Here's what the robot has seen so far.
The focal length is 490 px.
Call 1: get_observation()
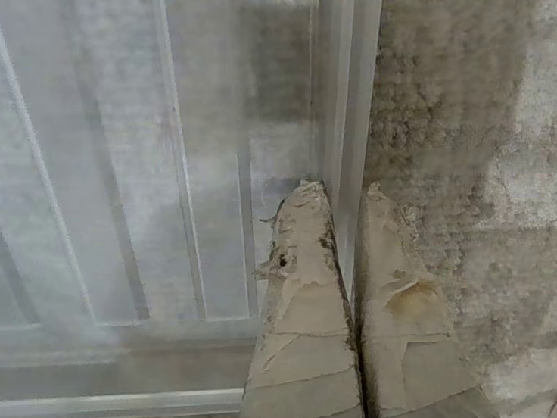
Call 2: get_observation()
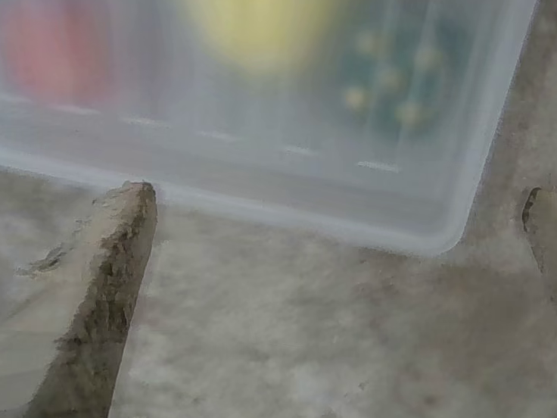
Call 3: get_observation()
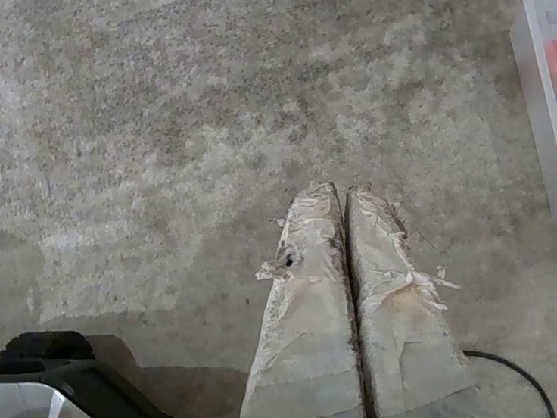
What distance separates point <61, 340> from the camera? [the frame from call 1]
7.1in or so.
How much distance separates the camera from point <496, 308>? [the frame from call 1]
The camera is 5.9in from point <496, 308>.
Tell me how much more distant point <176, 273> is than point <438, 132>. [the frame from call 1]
It's 1.8in farther away.
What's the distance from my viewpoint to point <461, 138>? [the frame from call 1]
Estimated at 4.6in.
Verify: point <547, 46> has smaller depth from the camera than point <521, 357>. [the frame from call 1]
Yes
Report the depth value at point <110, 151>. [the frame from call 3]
25.0in, roughly.
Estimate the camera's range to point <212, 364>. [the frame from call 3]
23.4in.
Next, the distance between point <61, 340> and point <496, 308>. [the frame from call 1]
Close to 6.0in.
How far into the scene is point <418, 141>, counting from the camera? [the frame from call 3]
23.1in, roughly.
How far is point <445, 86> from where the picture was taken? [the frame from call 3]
Maybe 23.2in.
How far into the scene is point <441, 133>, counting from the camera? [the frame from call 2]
Depth: 9.6in.
